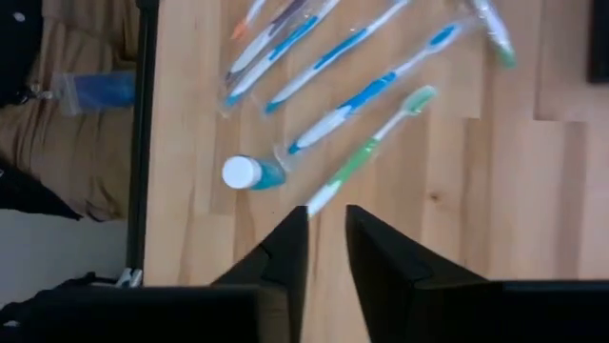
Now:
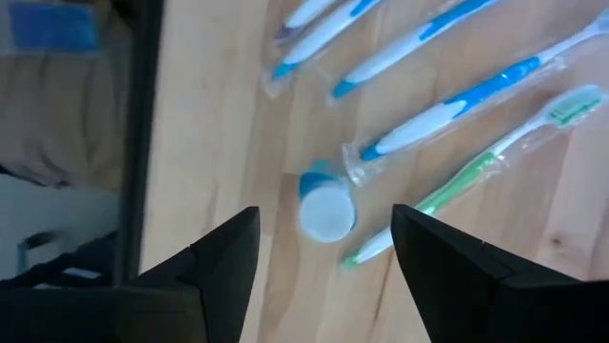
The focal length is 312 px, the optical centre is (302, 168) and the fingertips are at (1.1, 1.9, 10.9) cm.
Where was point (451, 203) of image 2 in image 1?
[353, 176]
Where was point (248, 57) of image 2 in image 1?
[209, 94]
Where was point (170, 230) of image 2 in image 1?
[164, 226]
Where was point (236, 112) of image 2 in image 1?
[203, 131]
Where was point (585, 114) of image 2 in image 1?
[425, 105]
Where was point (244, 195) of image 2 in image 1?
[213, 189]
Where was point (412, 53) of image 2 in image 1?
[312, 79]
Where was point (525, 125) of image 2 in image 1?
[394, 116]
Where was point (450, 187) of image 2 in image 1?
[350, 165]
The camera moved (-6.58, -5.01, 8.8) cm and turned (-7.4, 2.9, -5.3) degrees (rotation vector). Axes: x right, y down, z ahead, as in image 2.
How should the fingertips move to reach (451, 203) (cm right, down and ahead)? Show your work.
Match in image 1: (353, 176)
Lens distortion: small
Without the rotation = (353, 176) rotated by (7.4, -2.9, 5.3) degrees = (338, 140)
Parallax in x = 338 - 451 = -113 px
Pixels from centre = 338 - 302 = 36 px
Depth = (focal length * move right - pixels from centre * move ahead) / parallax = (312 * (-6.58) - 36 * 8.8) / (-113) = (-2052.96 - 316.8) / (-113) = -2369.76 / (-113) = 21.0 cm
Right of the camera = (x - centre x) * depth / focal length = (451 - 302) * 21.0 / 312 = 10.0 cm
Down from the camera = (y - centre y) * depth / focal length = (203 - 168) * 21.0 / 312 = 2.4 cm
From the fingertips = (right, down, depth) - fingertips = (10.0, 2.4, 21.0) - (1.1, 1.9, 10.9) = (8.9, 0.5, 10.1) cm
Between the fingers? no
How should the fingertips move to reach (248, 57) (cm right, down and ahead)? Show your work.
Match in image 1: (209, 94)
Lens distortion: small
Without the rotation = (209, 94) rotated by (7.4, -2.9, 5.3) degrees = (197, 39)
Parallax in x = 197 - 248 = -51 px
Pixels from centre = 197 - 302 = -105 px
Depth = (focal length * move right - pixels from centre * move ahead) / parallax = (312 * (-6.58) - (-105) * 8.8) / (-51) = (-2052.96 - (-924)) / (-51) = -1128.96 / (-51) = 22.1 cm
Right of the camera = (x - centre x) * depth / focal length = (248 - 302) * 22.1 / 312 = -3.8 cm
Down from the camera = (y - centre y) * depth / focal length = (57 - 168) * 22.1 / 312 = -7.9 cm
From the fingertips = (right, down, depth) - fingertips = (-3.8, -7.9, 22.1) - (1.1, 1.9, 10.9) = (-4.9, -9.8, 11.2) cm
Between the fingers? no
